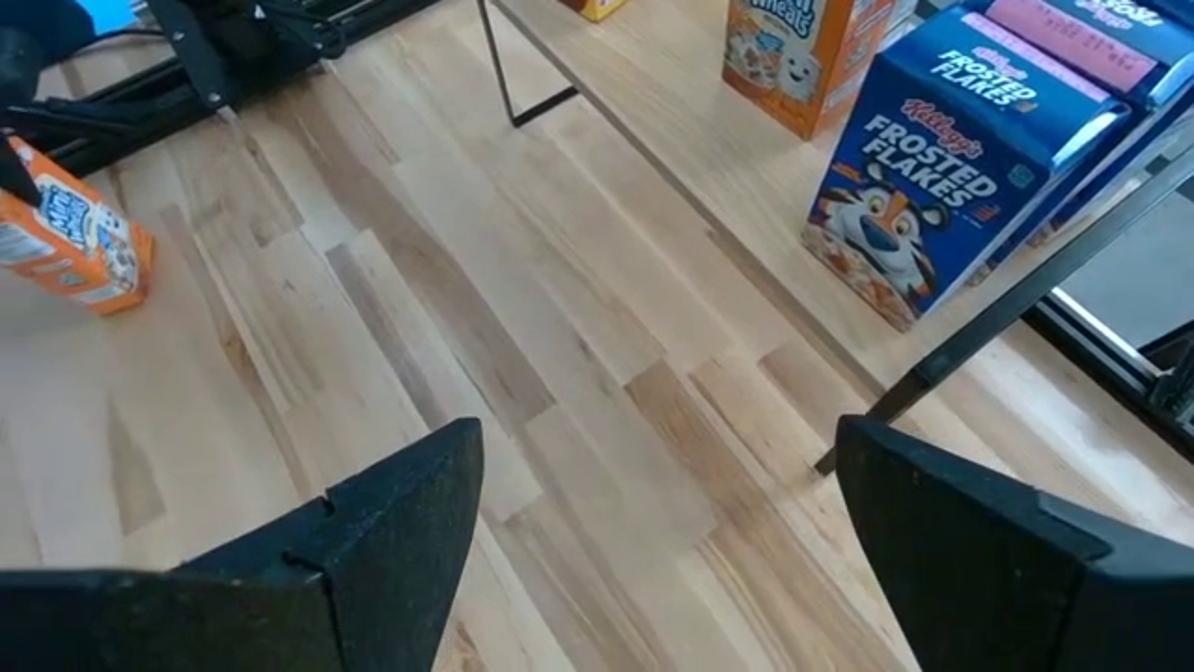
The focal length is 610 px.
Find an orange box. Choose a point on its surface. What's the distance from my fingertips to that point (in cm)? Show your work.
Where the fingertips would meet: at (668, 439), depth ≈ 10.9 cm
Orange box: at (77, 249), depth ≈ 44.4 cm
Forward = object depth − fingertip depth = 44.4 − 10.9 = 33.5 cm
Right of the fingertips ≈ -40.5 cm
Down from the fingertips ≈ -8.3 cm
Total distance = √(forward² + right² + down²) = √(33.5² + (-40.5)² + (-8.3)²) = 53.2 cm
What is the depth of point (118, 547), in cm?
41.9
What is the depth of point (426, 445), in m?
0.09
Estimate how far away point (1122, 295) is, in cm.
46.1
